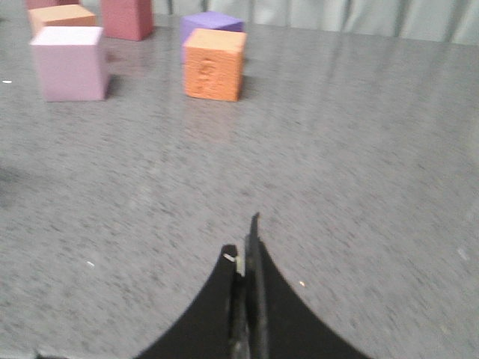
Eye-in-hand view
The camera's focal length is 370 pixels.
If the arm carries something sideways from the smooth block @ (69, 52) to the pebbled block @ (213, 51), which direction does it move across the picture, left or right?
right
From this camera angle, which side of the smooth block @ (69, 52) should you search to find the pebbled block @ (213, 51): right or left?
right
